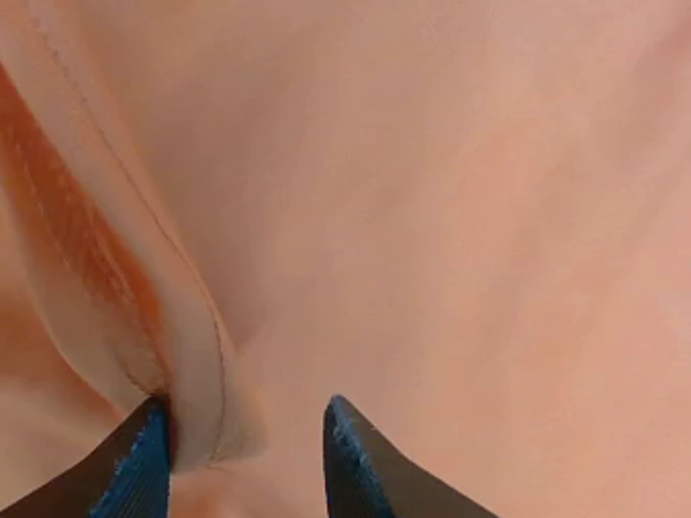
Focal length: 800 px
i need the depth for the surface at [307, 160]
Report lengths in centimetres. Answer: Roughly 18.2cm.
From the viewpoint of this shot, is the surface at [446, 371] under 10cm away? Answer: No.
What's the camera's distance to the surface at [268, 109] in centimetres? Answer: Roughly 17.6cm.
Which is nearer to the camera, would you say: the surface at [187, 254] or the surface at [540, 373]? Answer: The surface at [187, 254].
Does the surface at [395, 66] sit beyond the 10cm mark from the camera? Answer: Yes.
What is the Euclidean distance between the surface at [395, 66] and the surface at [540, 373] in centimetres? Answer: Roughly 9.4cm.
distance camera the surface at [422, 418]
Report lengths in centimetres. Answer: Roughly 20.6cm.
